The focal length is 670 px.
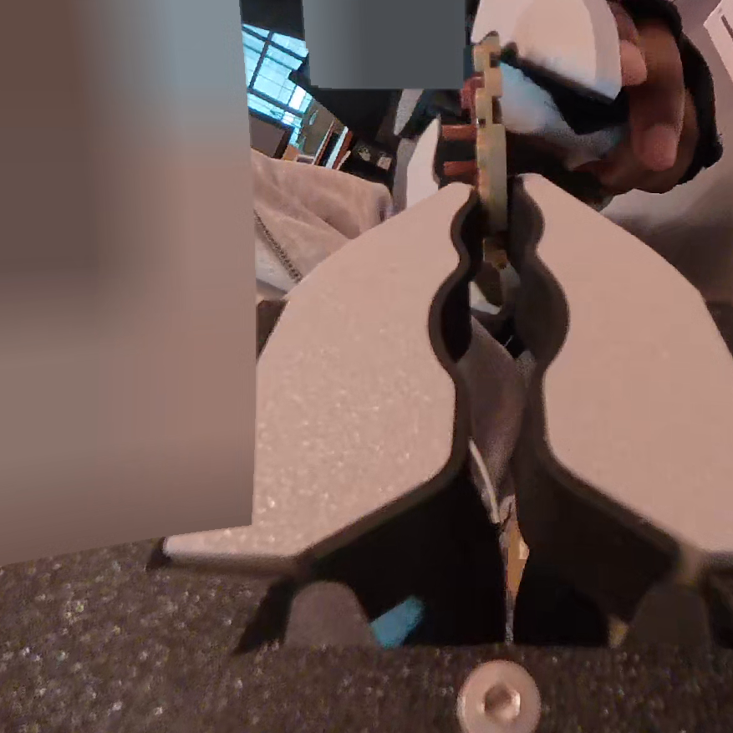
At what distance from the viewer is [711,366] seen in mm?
78

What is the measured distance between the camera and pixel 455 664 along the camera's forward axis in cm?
5.6

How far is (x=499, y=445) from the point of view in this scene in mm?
312

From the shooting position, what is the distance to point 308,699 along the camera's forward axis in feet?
0.187

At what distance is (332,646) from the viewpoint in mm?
63

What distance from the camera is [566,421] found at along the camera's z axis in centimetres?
7.6
